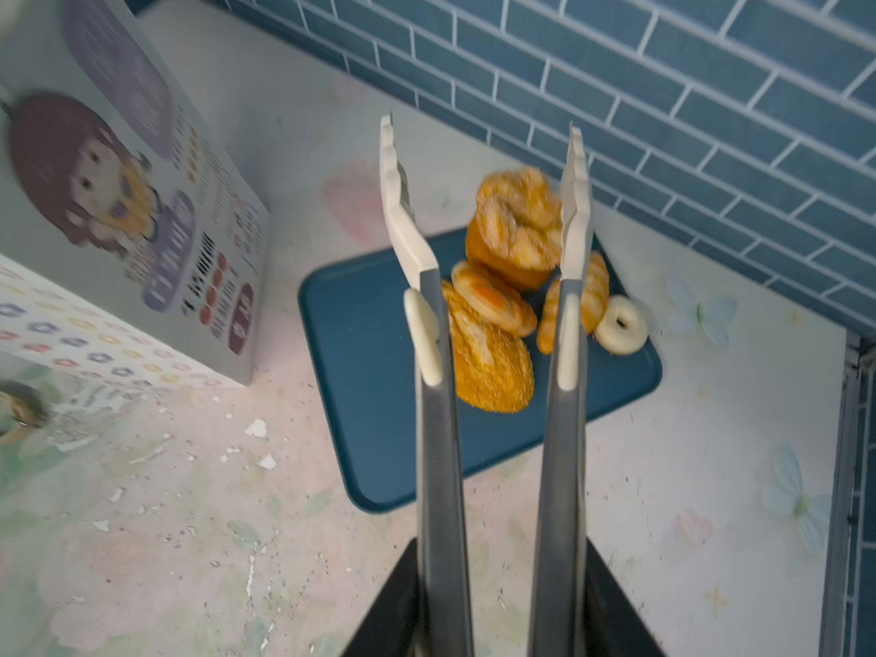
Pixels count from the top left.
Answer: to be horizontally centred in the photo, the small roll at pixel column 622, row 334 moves left.
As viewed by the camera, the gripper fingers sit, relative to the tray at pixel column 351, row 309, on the right.
